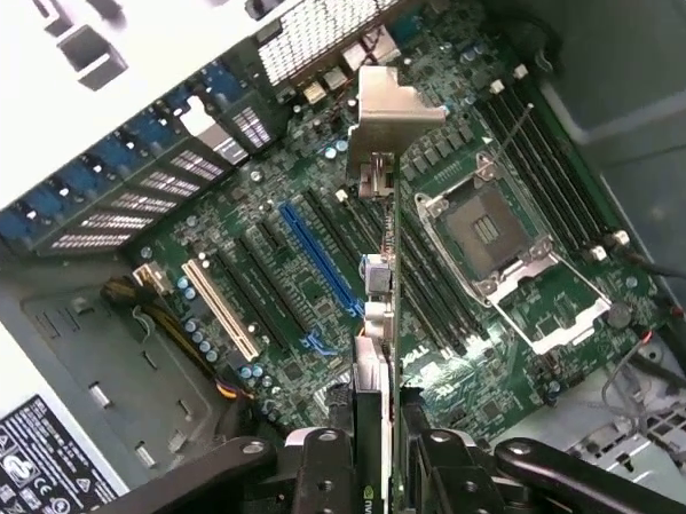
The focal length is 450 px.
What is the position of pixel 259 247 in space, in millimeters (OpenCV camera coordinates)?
(-62, -7, 338)

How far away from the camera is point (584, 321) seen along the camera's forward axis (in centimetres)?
29.6

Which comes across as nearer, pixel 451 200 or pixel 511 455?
pixel 511 455

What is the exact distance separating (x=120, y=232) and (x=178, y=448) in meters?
0.144

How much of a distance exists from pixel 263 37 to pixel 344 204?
0.473 ft

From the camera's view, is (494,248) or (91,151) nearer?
(91,151)

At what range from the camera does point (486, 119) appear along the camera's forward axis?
0.336 meters

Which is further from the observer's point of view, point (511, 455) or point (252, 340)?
point (252, 340)

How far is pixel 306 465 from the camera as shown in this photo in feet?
0.299

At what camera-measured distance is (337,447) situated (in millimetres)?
100

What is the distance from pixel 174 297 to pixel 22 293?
12.4 centimetres

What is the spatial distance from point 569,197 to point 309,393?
9.70 inches

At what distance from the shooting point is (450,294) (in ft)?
1.110

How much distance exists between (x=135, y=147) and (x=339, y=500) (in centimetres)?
20.5

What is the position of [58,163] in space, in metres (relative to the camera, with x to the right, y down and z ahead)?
(-0.118, -0.039, 0.187)

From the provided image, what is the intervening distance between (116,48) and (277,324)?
243 mm

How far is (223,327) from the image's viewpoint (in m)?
0.339

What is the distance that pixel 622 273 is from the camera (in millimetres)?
344

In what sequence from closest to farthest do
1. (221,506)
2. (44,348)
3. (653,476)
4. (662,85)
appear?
(221,506)
(44,348)
(662,85)
(653,476)

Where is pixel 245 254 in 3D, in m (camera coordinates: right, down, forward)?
(-0.071, -0.001, 0.331)

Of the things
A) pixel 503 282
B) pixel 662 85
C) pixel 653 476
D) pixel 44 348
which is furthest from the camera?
pixel 503 282

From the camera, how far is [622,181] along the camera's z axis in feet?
1.037

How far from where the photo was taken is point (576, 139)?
13.17 inches
